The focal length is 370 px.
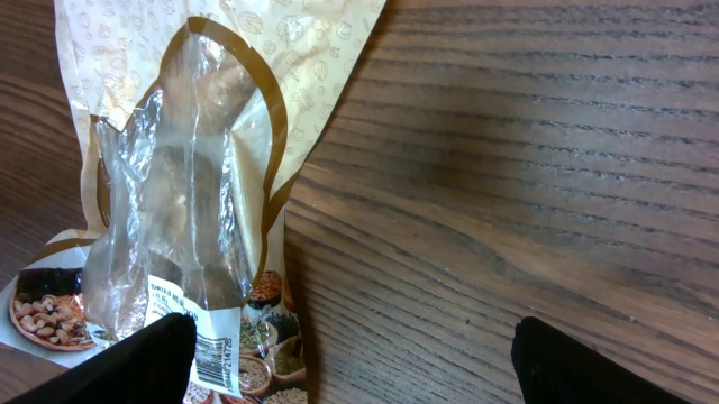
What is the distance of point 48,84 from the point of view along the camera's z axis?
0.634 ft

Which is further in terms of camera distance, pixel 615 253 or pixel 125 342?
pixel 615 253

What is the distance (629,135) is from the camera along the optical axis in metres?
0.110

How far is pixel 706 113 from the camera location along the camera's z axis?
0.104m

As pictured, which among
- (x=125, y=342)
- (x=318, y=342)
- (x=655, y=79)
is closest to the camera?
(x=125, y=342)

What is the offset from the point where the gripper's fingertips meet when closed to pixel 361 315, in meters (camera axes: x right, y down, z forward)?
(0.002, 0.011, 0.051)

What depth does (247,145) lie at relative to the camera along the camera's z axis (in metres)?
0.129

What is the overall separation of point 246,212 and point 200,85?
4.5 centimetres

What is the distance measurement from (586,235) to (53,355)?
0.223 metres

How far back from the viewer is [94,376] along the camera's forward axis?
0.204ft

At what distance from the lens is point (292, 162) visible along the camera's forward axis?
0.466 ft

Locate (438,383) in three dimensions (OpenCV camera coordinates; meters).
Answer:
(0.031, 0.070, 0.138)

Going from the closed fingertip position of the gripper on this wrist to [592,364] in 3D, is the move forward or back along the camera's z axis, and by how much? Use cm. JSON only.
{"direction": "back", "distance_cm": 2.8}

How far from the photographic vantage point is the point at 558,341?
76 mm

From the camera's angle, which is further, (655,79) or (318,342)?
(318,342)

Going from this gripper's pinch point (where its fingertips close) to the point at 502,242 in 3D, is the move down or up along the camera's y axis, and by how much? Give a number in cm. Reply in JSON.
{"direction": "up", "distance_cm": 2.0}

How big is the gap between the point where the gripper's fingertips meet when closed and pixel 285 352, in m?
0.056

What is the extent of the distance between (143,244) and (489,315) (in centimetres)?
13.5

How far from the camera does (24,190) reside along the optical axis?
209 millimetres

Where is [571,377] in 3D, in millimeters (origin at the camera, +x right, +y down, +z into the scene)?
(42, 34, 70)

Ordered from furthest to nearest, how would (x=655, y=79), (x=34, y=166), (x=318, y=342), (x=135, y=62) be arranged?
1. (x=34, y=166)
2. (x=318, y=342)
3. (x=135, y=62)
4. (x=655, y=79)

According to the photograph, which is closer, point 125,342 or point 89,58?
point 125,342

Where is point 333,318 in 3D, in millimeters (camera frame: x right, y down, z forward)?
(-10, 49, 150)

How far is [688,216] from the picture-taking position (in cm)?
10.7

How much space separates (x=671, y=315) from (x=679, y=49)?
79 mm

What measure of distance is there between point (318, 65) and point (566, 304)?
0.115 m
